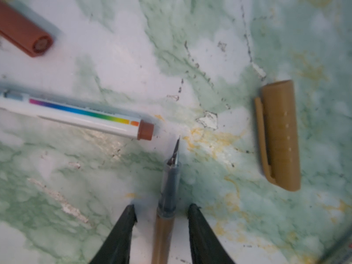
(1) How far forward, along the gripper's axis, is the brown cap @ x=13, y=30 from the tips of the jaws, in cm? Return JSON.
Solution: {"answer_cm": 1.7}
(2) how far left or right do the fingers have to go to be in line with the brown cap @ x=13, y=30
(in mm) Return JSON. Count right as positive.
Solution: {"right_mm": -66}
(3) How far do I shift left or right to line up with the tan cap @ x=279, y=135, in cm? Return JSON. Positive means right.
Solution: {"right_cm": 6.2}
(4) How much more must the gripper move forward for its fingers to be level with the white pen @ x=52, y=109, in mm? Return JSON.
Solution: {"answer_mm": 9}
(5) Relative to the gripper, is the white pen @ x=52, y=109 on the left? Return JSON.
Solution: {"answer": true}
